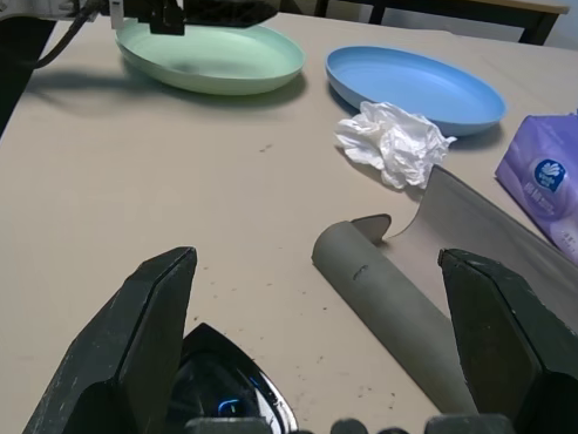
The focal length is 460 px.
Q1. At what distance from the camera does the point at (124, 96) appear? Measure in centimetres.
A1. About 37.9 cm.

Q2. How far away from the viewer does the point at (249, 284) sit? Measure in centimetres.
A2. About 24.3 cm.

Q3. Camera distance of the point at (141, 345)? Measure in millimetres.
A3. About 84 mm.

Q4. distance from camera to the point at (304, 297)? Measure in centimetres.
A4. About 24.4 cm.

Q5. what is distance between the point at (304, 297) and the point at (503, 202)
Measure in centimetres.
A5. About 21.1 cm.

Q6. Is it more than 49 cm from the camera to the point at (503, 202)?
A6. Nope.

